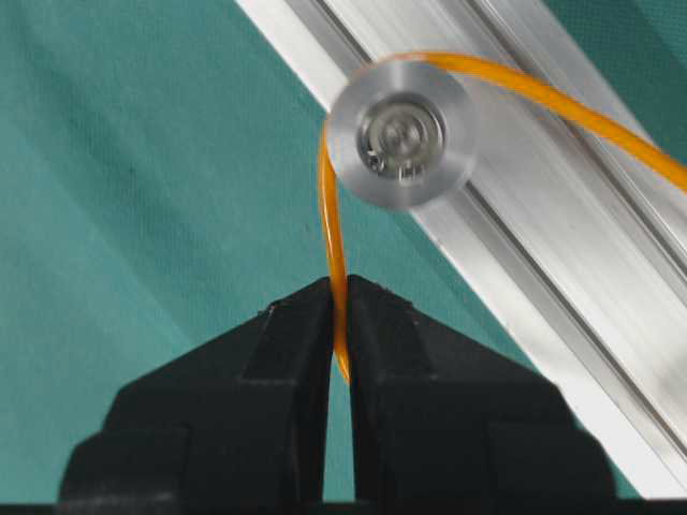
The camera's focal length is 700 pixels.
point (x=472, y=430) or point (x=443, y=56) nearer to camera
point (x=472, y=430)
Please tell me the depth of point (x=184, y=196) as seen from the camera. [inches] Leave out the unit.
9.2
Depth reading at point (x=544, y=326), in inches? Leave out the unit.
7.9
What distance is point (x=462, y=17) from the camera at, in inches? Leave out the unit.
7.1
Looking at this photo, is point (x=658, y=489) or point (x=37, y=186) farther from where the picture was taken?
point (x=37, y=186)
Report the point-to-point distance between point (x=544, y=326) and point (x=472, y=430). [inches] Leave out the unit.
5.2
